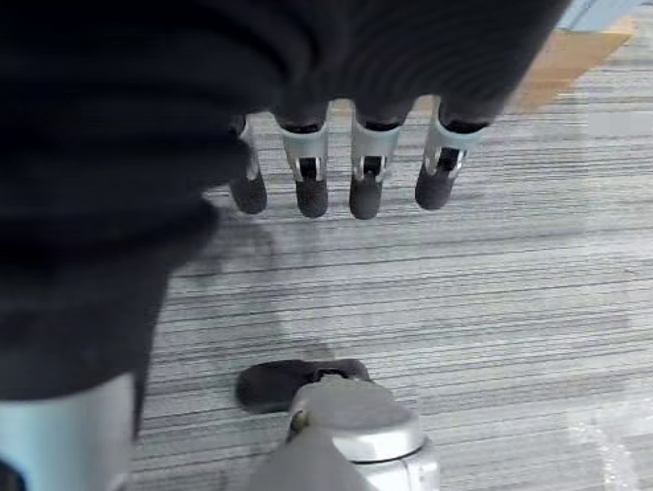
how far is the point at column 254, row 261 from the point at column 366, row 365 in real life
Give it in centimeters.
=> 22.8 centimetres
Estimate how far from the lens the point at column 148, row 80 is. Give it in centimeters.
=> 5.0 centimetres
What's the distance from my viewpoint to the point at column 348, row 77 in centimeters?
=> 8.9 centimetres
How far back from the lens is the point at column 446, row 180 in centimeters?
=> 18.7 centimetres
